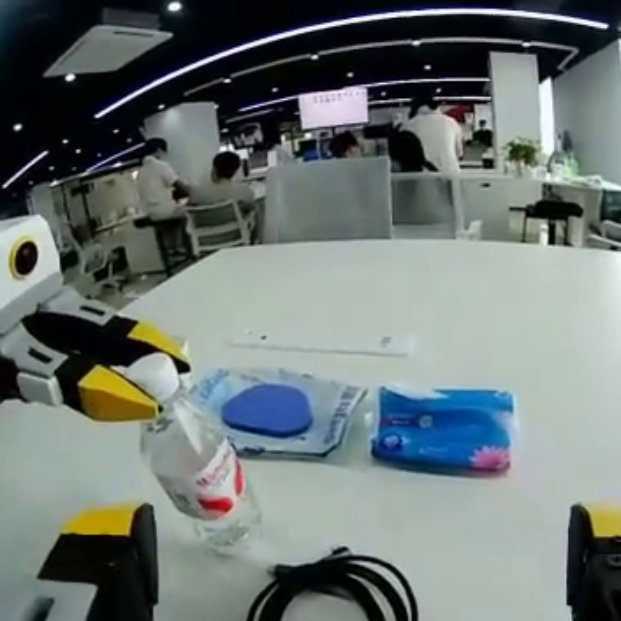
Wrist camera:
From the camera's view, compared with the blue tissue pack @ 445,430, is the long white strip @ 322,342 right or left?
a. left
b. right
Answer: a
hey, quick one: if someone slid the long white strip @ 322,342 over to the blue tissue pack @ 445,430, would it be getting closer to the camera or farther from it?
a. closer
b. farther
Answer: a
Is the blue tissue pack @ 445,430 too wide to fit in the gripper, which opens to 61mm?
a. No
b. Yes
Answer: b
